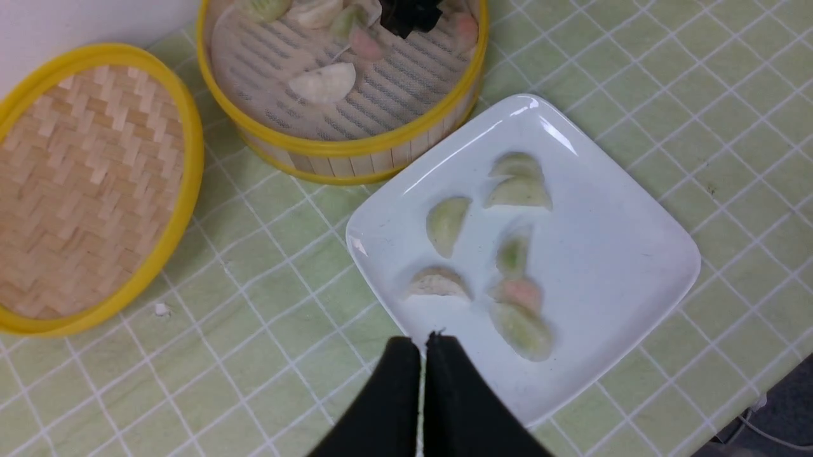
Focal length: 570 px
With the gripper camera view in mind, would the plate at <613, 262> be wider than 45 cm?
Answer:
nope
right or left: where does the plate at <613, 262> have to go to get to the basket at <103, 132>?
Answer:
left
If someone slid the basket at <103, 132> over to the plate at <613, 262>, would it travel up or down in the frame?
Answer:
down
